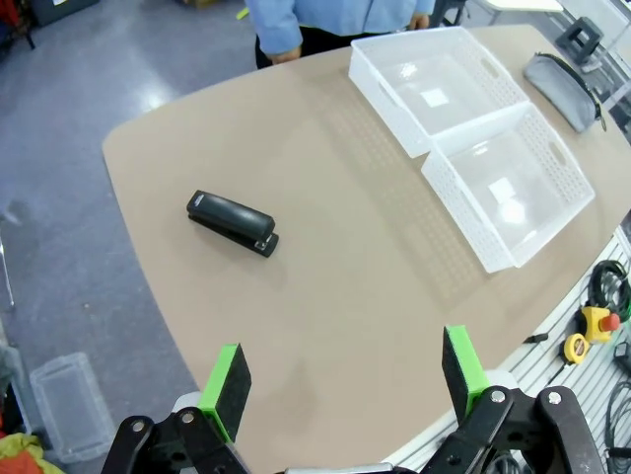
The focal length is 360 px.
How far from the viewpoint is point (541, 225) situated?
21.52 inches

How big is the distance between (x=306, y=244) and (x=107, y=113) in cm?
163.2

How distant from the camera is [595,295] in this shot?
679 millimetres

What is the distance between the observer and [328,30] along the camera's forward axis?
680mm

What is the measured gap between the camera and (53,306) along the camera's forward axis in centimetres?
119.2

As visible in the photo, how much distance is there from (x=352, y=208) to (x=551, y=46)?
920mm

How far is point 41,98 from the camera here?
58.83 inches

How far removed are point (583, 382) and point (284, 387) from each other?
687mm

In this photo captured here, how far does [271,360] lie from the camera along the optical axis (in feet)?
1.347

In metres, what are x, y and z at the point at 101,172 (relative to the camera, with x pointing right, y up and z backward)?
(-0.997, 0.325, -1.423)

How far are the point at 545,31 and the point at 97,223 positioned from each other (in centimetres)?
394.6

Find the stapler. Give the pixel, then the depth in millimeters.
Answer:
(234, 222), 402 millimeters

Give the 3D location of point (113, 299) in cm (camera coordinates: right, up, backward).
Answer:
(-81.0, -22.6, -125.7)

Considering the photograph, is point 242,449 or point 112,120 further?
point 112,120

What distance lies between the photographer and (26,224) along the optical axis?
1.275m

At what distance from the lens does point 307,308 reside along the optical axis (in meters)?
0.439

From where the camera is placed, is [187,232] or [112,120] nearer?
[187,232]

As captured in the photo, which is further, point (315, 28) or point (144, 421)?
point (315, 28)
